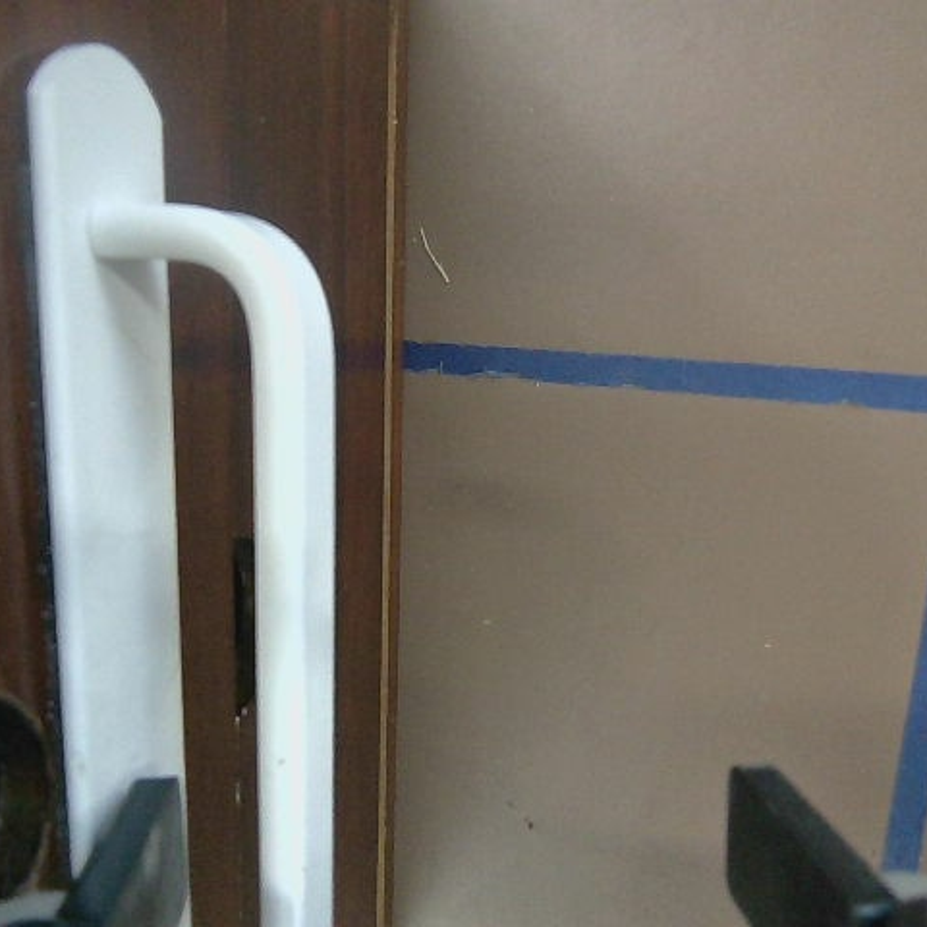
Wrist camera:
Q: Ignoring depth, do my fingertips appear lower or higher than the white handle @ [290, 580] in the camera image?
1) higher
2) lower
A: 2)
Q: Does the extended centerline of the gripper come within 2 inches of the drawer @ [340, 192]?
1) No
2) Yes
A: 1)
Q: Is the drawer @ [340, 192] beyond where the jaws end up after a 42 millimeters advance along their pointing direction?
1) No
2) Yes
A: 2)
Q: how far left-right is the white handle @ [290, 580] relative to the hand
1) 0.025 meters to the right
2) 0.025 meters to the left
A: 2)
